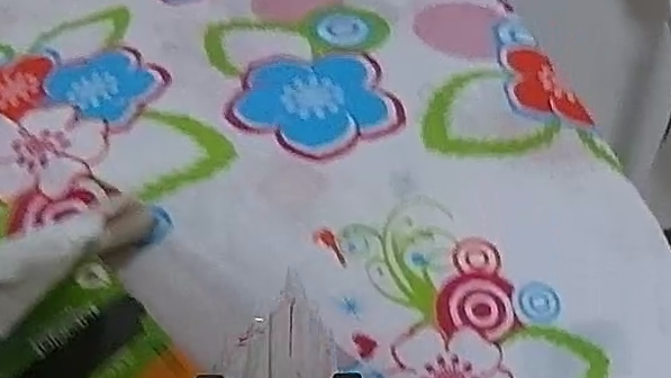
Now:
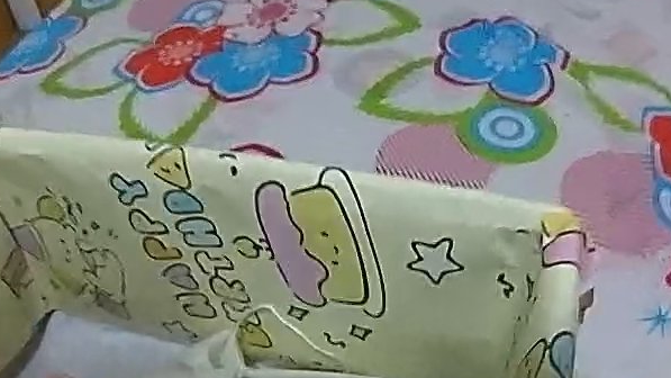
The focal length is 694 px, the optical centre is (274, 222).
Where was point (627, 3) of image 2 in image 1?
out of view
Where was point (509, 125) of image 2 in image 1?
out of view
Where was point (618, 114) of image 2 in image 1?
out of view
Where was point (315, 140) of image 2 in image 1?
out of view
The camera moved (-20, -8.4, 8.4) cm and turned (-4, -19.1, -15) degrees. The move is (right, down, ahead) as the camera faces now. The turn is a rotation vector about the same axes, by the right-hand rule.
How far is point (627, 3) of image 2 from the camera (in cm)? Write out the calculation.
In image 1: out of view, so can't triangulate
Depth ~ 38.5 cm
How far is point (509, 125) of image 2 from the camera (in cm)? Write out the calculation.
In image 1: out of view, so can't triangulate
Depth ~ 32.0 cm
